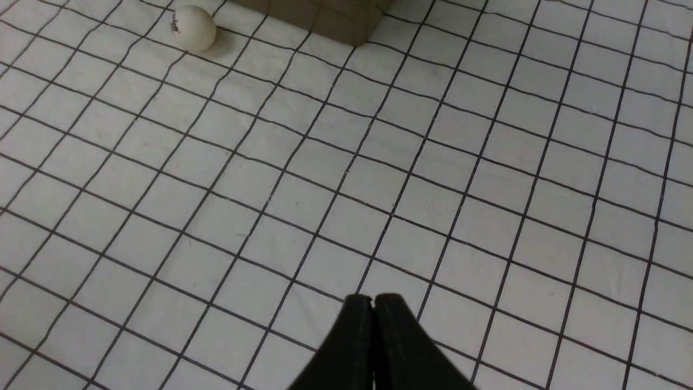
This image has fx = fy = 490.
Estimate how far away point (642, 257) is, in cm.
37.5
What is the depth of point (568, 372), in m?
0.339
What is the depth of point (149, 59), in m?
0.462
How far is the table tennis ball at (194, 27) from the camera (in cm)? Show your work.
Actual span ≈ 3.8 cm
Opposite edges: (173, 35), (213, 21)
Apparent span = √((213 − 173)² + (35 − 21)²) = 42 px
Distance from the camera = focal length × actual span / apparent span = 490 × 3.8 / 42 = 44.3 cm
